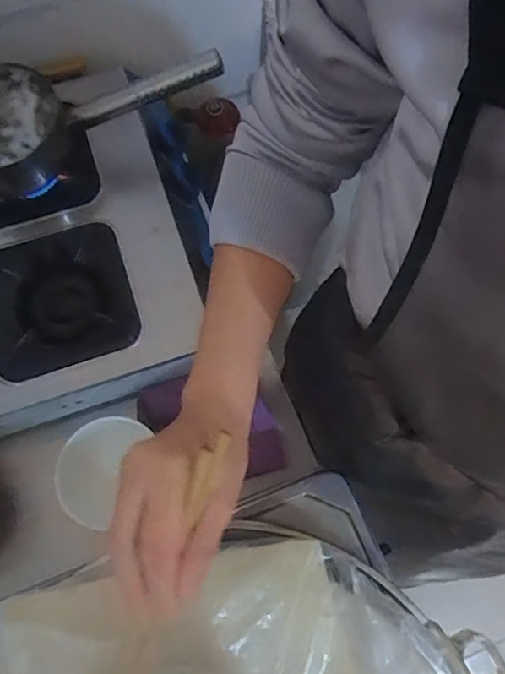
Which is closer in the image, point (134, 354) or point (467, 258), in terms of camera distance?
point (467, 258)

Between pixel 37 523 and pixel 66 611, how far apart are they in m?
0.37

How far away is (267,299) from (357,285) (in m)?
0.07

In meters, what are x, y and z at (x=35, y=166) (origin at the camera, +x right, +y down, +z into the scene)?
(-0.271, -0.213, 0.638)

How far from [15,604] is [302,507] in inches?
11.28

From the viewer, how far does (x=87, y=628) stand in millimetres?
401

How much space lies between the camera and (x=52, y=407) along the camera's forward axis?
653 mm

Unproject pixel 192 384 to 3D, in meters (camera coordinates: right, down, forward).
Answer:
(-0.041, 0.032, 0.354)

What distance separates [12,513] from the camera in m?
0.72

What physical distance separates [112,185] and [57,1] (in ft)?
0.88

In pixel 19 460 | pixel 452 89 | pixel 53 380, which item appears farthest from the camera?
pixel 19 460

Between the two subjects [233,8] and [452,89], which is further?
[233,8]

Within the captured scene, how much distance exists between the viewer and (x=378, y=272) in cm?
30.5

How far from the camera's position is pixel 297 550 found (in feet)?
1.42

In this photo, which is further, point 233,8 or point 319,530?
point 233,8

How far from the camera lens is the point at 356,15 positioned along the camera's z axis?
259mm

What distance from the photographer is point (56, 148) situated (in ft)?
2.10

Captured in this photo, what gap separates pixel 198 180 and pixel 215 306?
437mm

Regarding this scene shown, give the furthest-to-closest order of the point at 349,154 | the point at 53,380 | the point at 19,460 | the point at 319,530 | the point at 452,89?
1. the point at 19,460
2. the point at 53,380
3. the point at 319,530
4. the point at 349,154
5. the point at 452,89

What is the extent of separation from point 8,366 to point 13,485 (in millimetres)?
207

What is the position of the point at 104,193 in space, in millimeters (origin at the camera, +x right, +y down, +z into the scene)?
(-205, -198, 708)

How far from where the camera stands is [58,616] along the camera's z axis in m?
0.41

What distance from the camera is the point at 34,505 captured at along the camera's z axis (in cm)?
73.5
